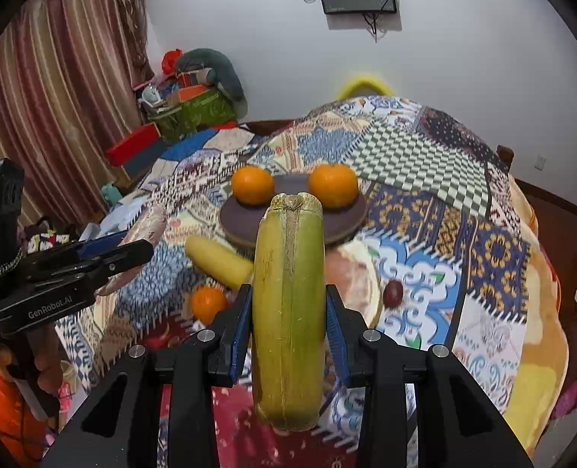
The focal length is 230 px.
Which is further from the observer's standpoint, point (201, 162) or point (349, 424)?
point (201, 162)

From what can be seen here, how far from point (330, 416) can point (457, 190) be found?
0.335 m

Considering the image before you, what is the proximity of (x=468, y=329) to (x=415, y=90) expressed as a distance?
1.341m

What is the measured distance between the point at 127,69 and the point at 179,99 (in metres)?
0.740

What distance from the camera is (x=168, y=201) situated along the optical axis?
15.89 inches

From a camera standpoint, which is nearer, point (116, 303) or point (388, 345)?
point (388, 345)

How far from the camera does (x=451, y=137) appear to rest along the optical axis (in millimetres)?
396

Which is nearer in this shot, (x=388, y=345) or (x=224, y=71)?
(x=388, y=345)

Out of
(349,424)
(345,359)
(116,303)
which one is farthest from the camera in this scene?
(116,303)

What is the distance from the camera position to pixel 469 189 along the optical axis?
10.91 inches

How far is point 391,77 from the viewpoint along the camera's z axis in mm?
997

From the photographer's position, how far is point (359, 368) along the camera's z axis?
0.210 ft

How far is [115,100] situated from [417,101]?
2.032 meters

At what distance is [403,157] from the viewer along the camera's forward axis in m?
0.377

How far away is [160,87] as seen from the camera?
135.9 cm

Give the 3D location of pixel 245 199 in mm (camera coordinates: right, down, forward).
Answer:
(-59, -48, 315)

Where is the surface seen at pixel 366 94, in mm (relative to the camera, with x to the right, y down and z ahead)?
(458, -819, 1136)

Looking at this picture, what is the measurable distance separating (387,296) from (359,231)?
3.61 inches

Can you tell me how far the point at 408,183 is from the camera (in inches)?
12.60

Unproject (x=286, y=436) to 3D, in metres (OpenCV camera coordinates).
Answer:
(-0.001, 0.144, 0.120)

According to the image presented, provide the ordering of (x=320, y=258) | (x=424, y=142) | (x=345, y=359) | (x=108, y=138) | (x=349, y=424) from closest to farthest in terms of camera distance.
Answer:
(x=345, y=359)
(x=320, y=258)
(x=349, y=424)
(x=424, y=142)
(x=108, y=138)

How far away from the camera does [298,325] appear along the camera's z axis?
88 mm

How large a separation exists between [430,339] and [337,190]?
198mm
